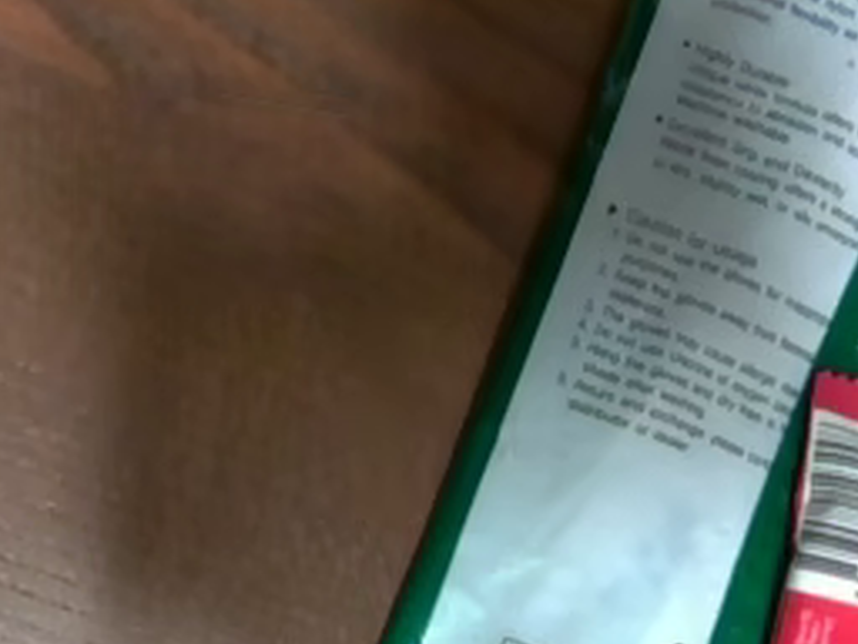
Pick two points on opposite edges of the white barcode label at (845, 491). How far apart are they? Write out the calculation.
Physical size: about 3.1 cm
Opposite edges: (830, 598), (855, 425)
Apparent size = sqrt((855 - 830)^2 + (598 - 425)^2) = 175 px
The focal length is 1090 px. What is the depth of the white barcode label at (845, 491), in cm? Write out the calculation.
Depth = focal length * physical size / apparent size = 1090 * 3.1 / 175 = 19.3 cm
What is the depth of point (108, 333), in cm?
19.4
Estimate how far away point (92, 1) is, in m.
0.19
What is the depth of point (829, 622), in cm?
19.1
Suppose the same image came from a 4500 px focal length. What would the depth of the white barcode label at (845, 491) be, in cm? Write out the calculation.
Depth = focal length * physical size / apparent size = 4500 * 3.1 / 175 = 79.7 cm
